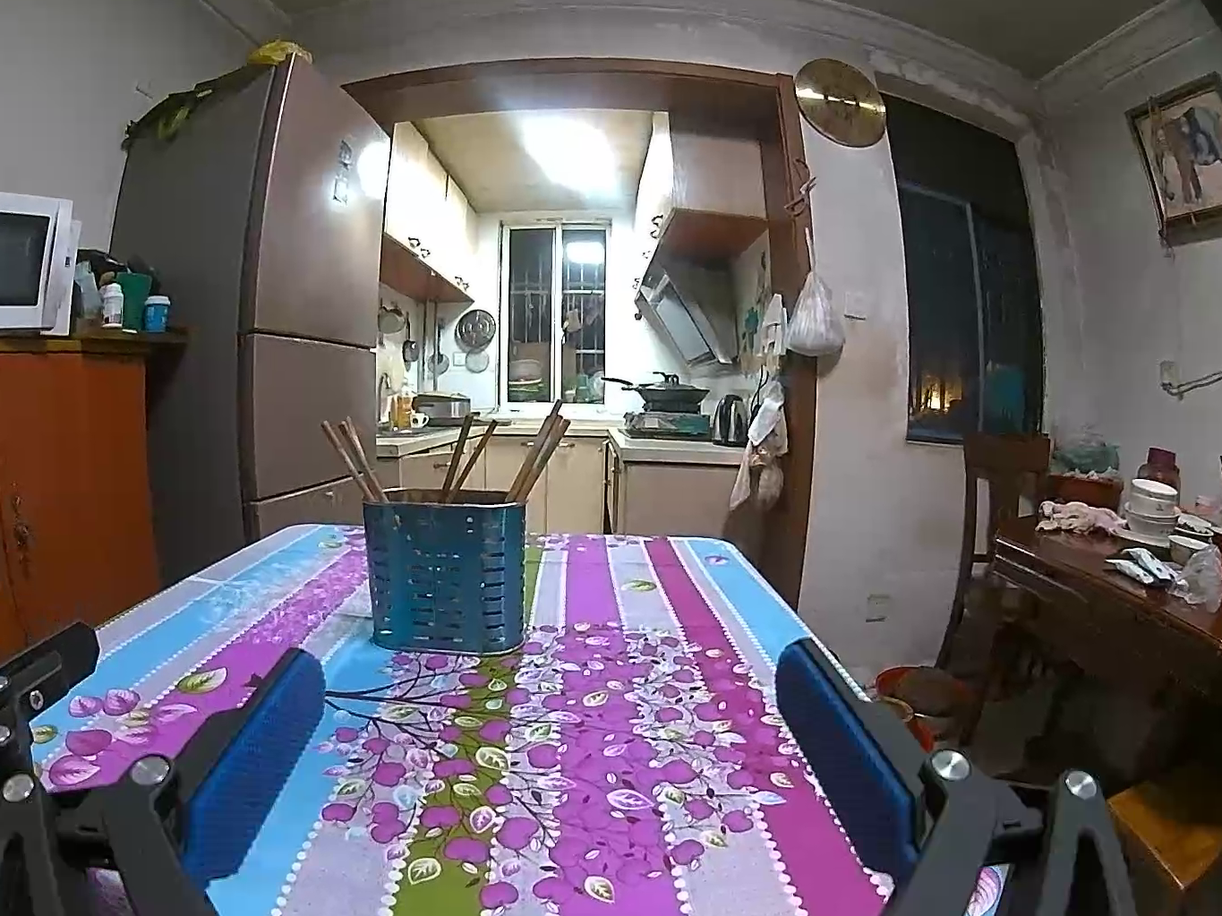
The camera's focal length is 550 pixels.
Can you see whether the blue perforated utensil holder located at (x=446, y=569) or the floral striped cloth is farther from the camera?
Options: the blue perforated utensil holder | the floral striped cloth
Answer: the blue perforated utensil holder
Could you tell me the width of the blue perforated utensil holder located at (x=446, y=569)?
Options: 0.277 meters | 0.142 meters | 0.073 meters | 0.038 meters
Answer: 0.142 meters
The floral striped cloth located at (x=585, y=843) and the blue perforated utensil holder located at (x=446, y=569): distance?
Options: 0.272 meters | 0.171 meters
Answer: 0.272 meters
